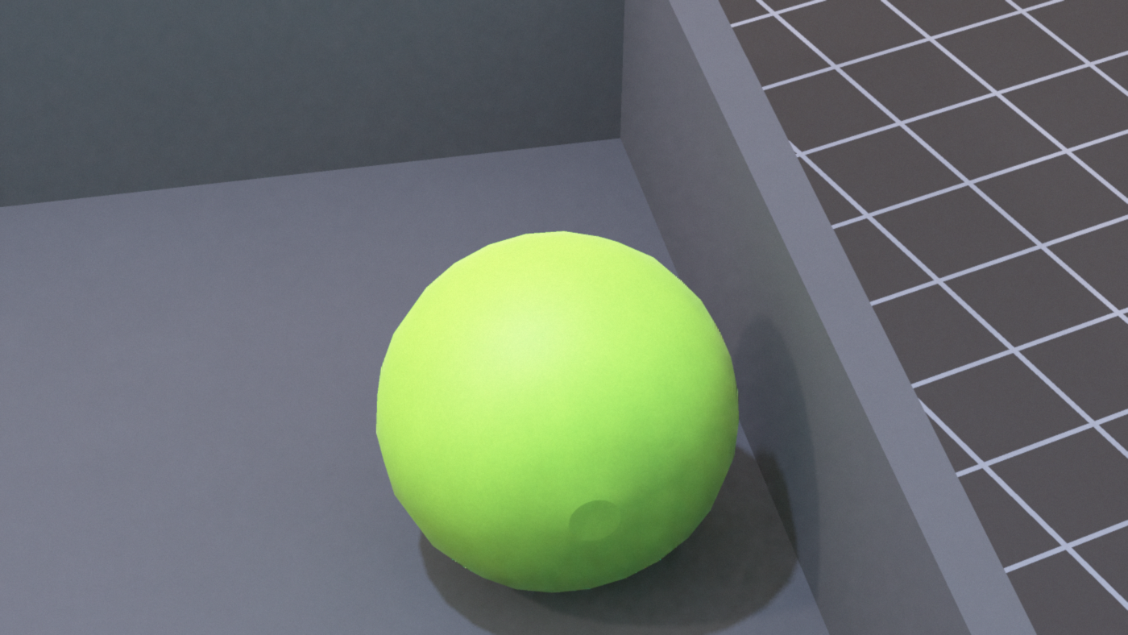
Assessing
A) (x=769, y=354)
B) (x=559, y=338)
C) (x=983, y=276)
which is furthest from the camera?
(x=983, y=276)

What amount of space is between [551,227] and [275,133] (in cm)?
8.0

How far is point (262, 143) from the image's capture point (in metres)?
0.80

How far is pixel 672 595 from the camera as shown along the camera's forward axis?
0.67m

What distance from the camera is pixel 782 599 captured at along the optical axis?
2.200 ft

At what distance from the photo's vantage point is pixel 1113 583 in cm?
68.1

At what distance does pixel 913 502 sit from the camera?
0.59 meters

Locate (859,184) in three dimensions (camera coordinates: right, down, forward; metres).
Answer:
(0.082, -0.037, 0.809)

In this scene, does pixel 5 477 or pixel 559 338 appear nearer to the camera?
pixel 559 338

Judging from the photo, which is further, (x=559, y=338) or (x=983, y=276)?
(x=983, y=276)

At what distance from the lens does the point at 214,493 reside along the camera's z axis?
697 millimetres

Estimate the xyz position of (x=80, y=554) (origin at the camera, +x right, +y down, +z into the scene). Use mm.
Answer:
(-113, 55, 679)

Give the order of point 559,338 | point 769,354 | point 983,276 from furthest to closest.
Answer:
point 983,276, point 769,354, point 559,338

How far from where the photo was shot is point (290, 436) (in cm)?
71.4

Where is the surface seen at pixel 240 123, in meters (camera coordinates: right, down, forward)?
(-0.088, -0.053, 0.790)

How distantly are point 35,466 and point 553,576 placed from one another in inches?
5.57

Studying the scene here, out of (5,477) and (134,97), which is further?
(134,97)

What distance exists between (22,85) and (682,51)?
17.6 centimetres

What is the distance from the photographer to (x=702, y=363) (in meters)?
0.64

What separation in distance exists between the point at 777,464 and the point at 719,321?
0.06 metres

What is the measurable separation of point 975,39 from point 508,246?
10.68 inches

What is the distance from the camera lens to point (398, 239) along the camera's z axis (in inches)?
30.72

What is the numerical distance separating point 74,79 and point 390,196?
0.299 feet
